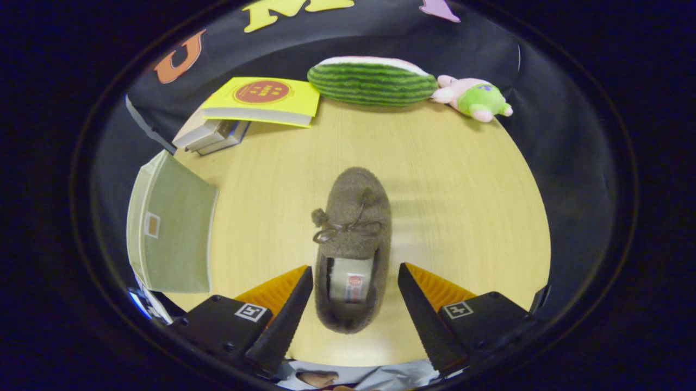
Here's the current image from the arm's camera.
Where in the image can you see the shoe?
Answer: (352, 244)
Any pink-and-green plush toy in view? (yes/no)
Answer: Yes.
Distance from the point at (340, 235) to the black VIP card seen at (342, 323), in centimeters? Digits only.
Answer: No black VIP card in view.
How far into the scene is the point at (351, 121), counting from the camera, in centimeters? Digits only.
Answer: 34.5
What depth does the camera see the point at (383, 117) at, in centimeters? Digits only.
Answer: 34.8
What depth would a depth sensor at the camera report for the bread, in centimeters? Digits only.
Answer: Not in view.
